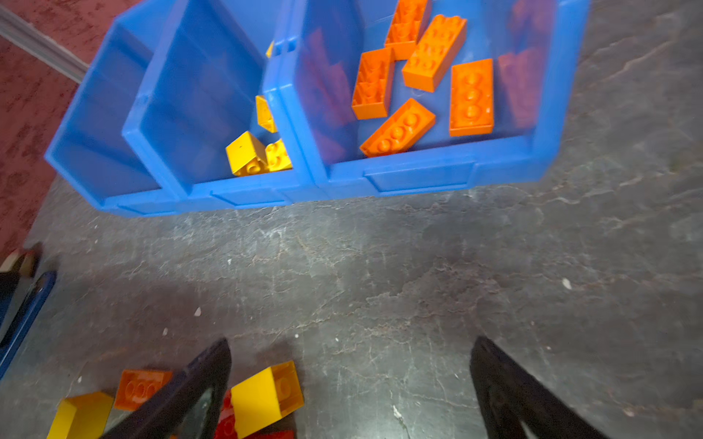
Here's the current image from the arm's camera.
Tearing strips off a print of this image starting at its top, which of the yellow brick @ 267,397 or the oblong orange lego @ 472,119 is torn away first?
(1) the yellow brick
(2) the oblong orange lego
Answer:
2
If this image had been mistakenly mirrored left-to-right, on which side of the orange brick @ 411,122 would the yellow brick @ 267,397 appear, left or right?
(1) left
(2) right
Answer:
2
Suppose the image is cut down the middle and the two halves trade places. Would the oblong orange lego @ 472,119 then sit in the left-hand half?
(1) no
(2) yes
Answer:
2
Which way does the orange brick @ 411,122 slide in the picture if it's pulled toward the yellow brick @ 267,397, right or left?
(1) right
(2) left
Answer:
2
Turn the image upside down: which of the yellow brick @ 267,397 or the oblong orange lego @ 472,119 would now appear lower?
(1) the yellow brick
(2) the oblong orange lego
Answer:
2
